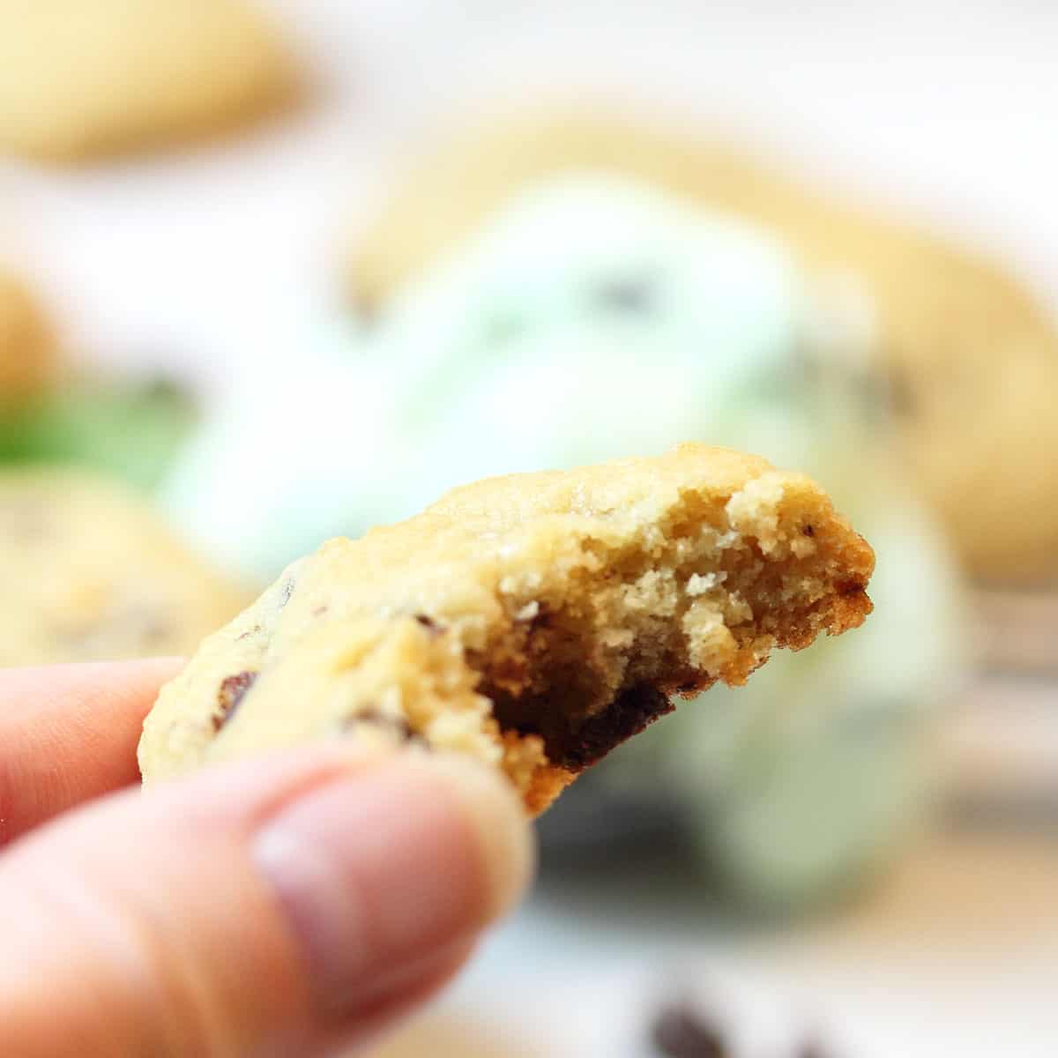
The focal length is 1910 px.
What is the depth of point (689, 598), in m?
0.131
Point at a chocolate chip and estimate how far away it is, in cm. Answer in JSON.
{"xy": [612, 726], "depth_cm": 13.4}
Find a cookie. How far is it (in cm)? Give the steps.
Location: (525, 619)
Opposite edges: (150, 714), (859, 540)
Apparent size = √((859 − 150)² + (714 − 540)²) = 730 px
True size ≈ 5.0 cm
Distance = focal length × true size / apparent size = 1910 × 5.0 / 730 = 13.1 cm
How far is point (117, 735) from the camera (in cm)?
15.4
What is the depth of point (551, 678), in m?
0.129
